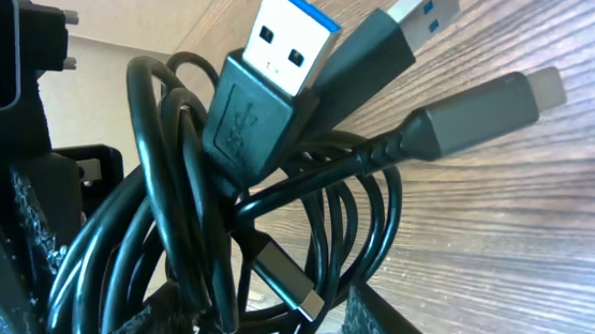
For the fingertips to be even with the small silver plug at [291, 283], the arm must advance 1.3 cm.
Along the camera's viewing axis, the blue-tipped USB plug at [280, 42] is 7.4 cm out.
To line the gripper up with the blue-tipped USB plug at [280, 42], it should move 0.2 cm right and 6.5 cm up.
